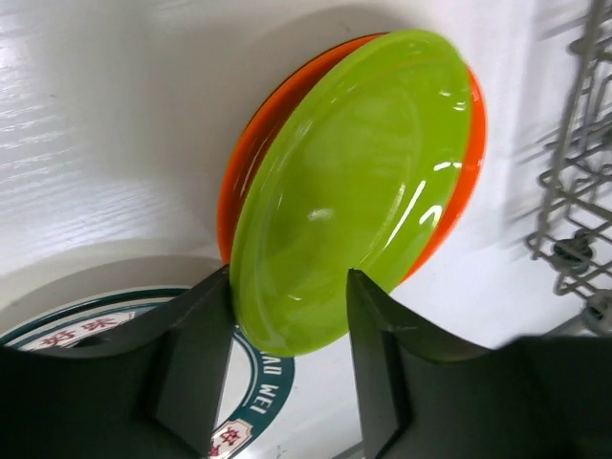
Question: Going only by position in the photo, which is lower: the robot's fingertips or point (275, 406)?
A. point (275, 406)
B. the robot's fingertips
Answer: A

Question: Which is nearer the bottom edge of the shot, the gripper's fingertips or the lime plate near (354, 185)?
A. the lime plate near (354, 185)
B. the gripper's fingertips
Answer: B

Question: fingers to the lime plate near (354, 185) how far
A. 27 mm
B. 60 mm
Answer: B

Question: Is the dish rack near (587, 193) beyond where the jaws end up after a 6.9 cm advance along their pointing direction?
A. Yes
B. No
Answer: A

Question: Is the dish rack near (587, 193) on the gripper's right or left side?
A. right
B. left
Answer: A

